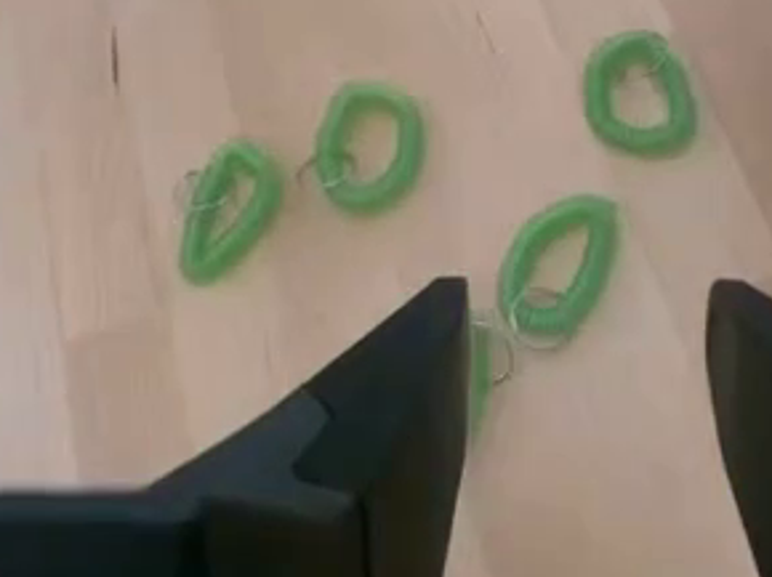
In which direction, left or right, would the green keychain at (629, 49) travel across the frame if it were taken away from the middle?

Right.

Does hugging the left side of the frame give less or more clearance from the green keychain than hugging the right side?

More.

